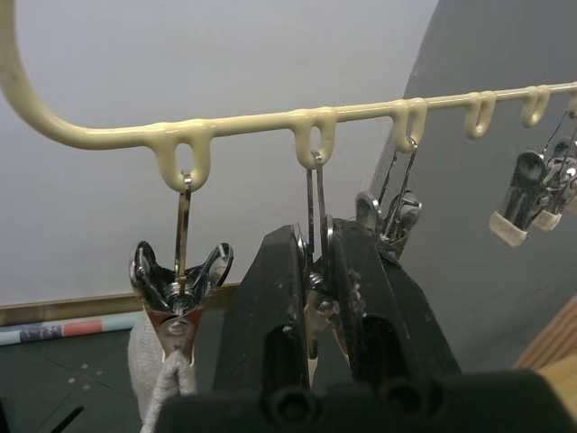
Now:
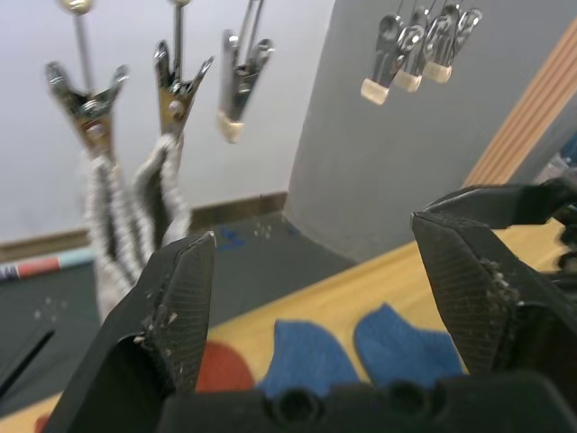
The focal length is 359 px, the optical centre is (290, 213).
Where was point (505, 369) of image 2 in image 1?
on the gripper
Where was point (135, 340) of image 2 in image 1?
on the gripper
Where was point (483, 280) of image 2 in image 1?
on the gripper
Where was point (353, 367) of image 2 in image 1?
out of view
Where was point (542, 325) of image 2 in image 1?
on the gripper
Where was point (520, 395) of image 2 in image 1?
on the gripper
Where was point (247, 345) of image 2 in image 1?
out of view
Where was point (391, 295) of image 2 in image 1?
out of view
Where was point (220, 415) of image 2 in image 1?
on the gripper
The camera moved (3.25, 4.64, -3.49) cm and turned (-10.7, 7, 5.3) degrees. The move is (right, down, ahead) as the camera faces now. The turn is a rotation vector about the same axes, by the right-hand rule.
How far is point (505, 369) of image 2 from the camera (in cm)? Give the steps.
Same point in image 1: it moves with the camera, so can't triangulate
Depth by eye ≈ 6.6 cm
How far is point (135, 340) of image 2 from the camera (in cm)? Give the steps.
Same point in image 1: it moves with the camera, so can't triangulate
Depth by eye ≈ 6.1 cm
